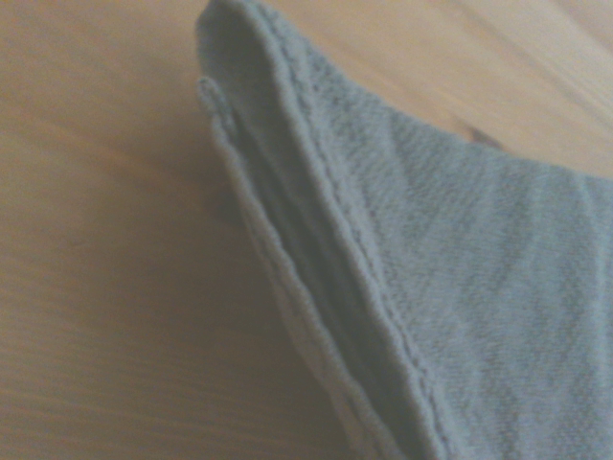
[request] Which sits closer to the camera, the spot at (242, 377) or the spot at (494, 128), in this frame?
[reply] the spot at (242, 377)
[request] Which sits closer to the camera, the spot at (89, 75) or the spot at (501, 101), in this frame?
[reply] the spot at (89, 75)
[request] Which sits closer to the camera, the spot at (53, 406) or the spot at (213, 192), in this frame?
[reply] the spot at (53, 406)
[request] Please tell me the depth of the spot at (112, 250) as seen from the camera.
[reply] 18.1 cm
